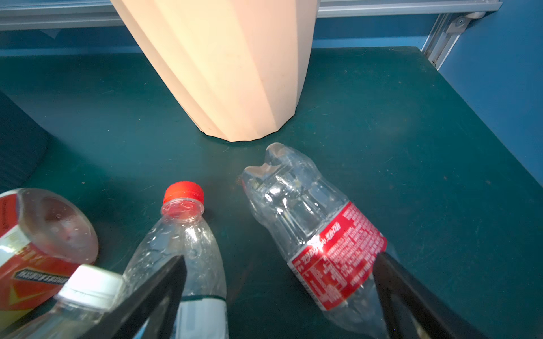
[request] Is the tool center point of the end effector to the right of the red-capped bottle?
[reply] Yes.
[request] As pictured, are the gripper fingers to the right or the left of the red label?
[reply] Left.
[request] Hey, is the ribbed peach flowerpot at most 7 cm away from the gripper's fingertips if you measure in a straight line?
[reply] No.
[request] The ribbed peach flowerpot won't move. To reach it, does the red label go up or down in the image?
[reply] Up.
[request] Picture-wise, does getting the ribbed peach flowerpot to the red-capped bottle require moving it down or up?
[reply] Down.
